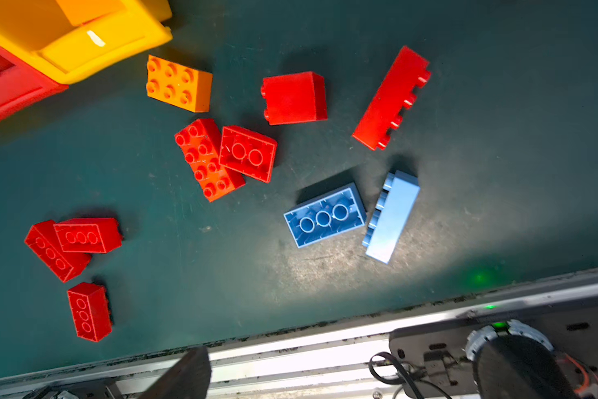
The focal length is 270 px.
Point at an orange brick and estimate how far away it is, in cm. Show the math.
Location: (179, 86)
Endpoints: (148, 76), (210, 95)
Span in pixels = √((210 − 148)² + (95 − 76)²) = 65 px
True span ≈ 5.3 cm
Distance = focal length × true span ÷ span in pixels = 270 × 5.3 ÷ 65 = 22.0 cm
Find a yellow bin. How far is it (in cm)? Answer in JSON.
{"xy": [11, 9], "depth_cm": 20.8}
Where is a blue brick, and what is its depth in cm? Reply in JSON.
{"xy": [329, 215], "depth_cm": 22.7}
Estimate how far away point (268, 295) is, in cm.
29.1
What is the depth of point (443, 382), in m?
0.264
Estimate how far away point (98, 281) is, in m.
0.343
